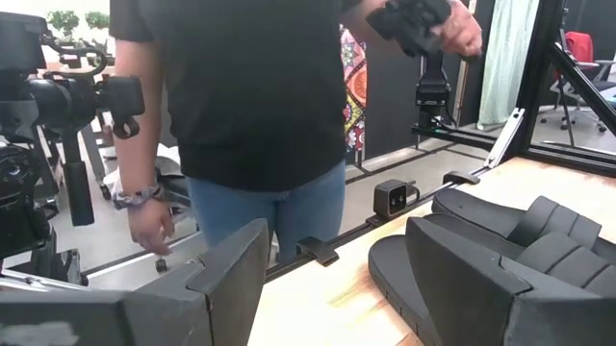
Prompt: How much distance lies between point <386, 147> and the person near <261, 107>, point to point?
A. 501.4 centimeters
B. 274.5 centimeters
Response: B

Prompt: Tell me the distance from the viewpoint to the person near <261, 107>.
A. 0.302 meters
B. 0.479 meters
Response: B

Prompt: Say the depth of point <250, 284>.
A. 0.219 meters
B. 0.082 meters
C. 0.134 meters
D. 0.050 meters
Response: B

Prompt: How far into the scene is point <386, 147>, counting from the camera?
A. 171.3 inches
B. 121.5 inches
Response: B

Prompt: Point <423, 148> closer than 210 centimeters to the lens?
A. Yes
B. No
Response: B

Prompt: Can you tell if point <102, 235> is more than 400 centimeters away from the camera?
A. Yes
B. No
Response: B

